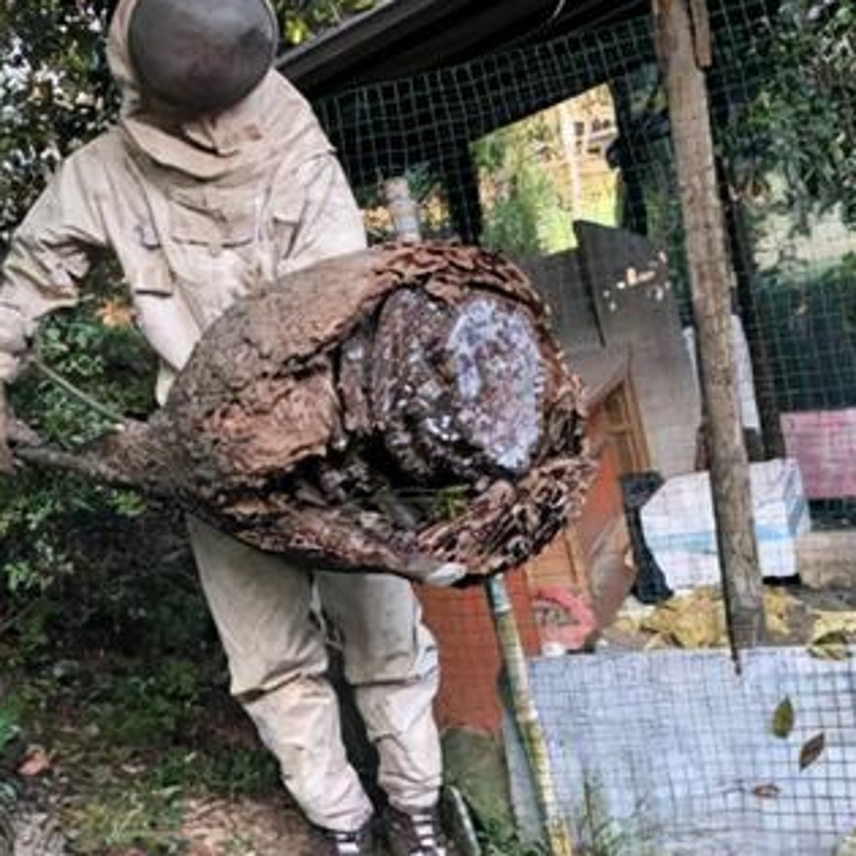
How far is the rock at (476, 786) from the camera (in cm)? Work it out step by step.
Edges: (473, 727), (488, 830)
Real size ≈ 28.5 cm
Size in pixels = sqrt((488 - 473)^2 + (830 - 727)^2) = 104 px
Focal length ≈ 1090 px
Depth = focal length * real size / size in pixels = 1090 * 28.5 / 104 = 298.7 cm
